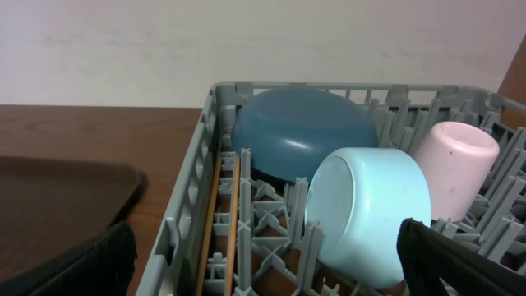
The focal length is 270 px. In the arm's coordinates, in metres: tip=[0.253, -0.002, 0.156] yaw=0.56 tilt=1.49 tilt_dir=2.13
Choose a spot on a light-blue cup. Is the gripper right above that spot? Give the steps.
Light-blue cup: at (370, 206)
Spot straight below the gripper: below the image
Gap right in the image ≈ 0.075 m
Gap up in the image ≈ 0.074 m
Image right, in the arm's axes = (cos(yaw), sin(yaw)) = (cos(0.56), sin(0.56)) = (0.847, 0.531)
Image up, in the arm's axes = (-sin(yaw), cos(yaw)) = (-0.531, 0.847)
Move = gap right · image right + gap up · image up = 0.075 · (0.847, 0.531) + 0.074 · (-0.531, 0.847) = (0.024, 0.103) m
Goal = tip + move = (0.253, -0.002) + (0.024, 0.103) = (0.277, 0.101) m
Distance to move = √(0.024² + 0.103²) = 0.106 m
Lined up (within 0.02 m)? 0.106 ≥ 0.02, so no
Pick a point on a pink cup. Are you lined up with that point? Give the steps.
Pink cup: at (452, 165)
Spot straight below the gripper: below the image
Gap right in the image ≈ 0.178 m
Gap up in the image ≈ 0.141 m
Image right, in the arm's axes = (cos(yaw), sin(yaw)) = (cos(0.56), sin(0.56)) = (0.847, 0.531)
Image up, in the arm's axes = (-sin(yaw), cos(yaw)) = (-0.531, 0.847)
Move = gap right · image right + gap up · image up = 0.178 · (0.847, 0.531) + 0.141 · (-0.531, 0.847) = (0.076, 0.214) m
Goal = tip + move = (0.253, -0.002) + (0.076, 0.214) = (0.329, 0.212) m
Distance to move = √(0.076² + 0.214²) = 0.227 m
Lined up (within 0.02 m)? 0.227 ≥ 0.02, so no
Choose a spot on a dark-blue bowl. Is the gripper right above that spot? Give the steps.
Dark-blue bowl: at (304, 136)
Spot straight below the gripper: below the image
Gap right in the image ≈ 0.048 m
Gap up in the image ≈ 0.199 m
Image right, in the arm's axes = (cos(yaw), sin(yaw)) = (cos(0.56), sin(0.56)) = (0.847, 0.531)
Image up, in the arm's axes = (-sin(yaw), cos(yaw)) = (-0.531, 0.847)
Move = gap right · image right + gap up · image up = 0.048 · (0.847, 0.531) + 0.199 · (-0.531, 0.847) = (-0.065, 0.194) m
Goal = tip + move = (0.253, -0.002) + (-0.065, 0.194) = (0.188, 0.192) m
Distance to move = √((-0.065)² + 0.194²) = 0.205 m
Lined up (within 0.02 m)? 0.205 ≥ 0.02, so no
